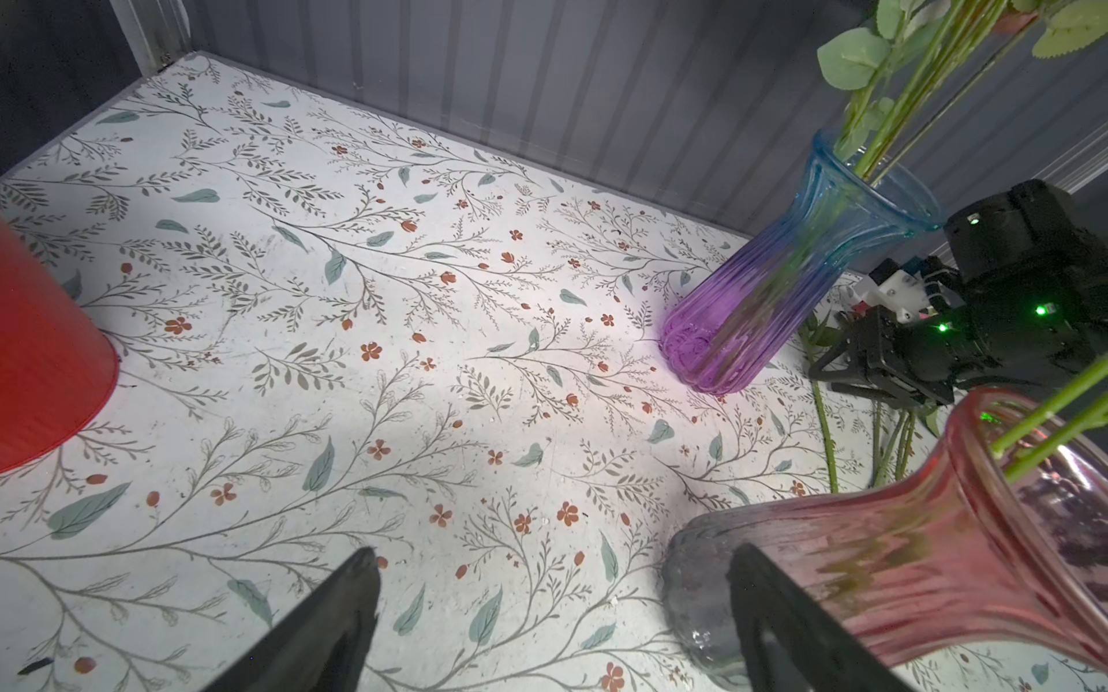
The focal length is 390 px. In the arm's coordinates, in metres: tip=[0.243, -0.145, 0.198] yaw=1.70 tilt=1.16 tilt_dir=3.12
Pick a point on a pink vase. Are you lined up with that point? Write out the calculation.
Pink vase: pixel (936, 560)
Going straight down, the gripper lands at: (451, 634)
Gap right in the image ≈ 0.157 m
Gap up in the image ≈ 0.012 m
Image right, in the arm's axes = (cos(yaw), sin(yaw)) = (cos(1.70), sin(1.70)) = (-0.129, 0.992)
Image up, in the arm's axes = (-sin(yaw), cos(yaw)) = (-0.992, -0.129)
Move = gap right * image right + gap up * image up = 0.157 * (-0.129, 0.992) + 0.012 * (-0.992, -0.129) = (-0.032, 0.154) m
Target = tip + move = (0.243, -0.145) + (-0.032, 0.154) = (0.211, 0.009) m
Length of the move = sqrt((-0.032)^2 + 0.154^2) = 0.157 m
Lined up (within 0.02 m)? 0.157 >= 0.02, so no
